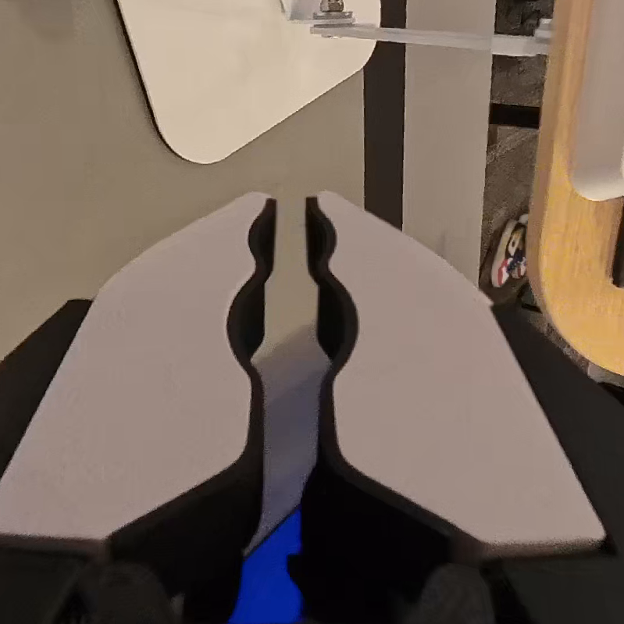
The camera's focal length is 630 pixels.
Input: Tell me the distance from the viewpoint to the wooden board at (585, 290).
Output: 18.6 cm
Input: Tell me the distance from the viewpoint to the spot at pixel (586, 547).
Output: 6.8 cm
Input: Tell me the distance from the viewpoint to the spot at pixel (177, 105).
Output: 24.6 cm
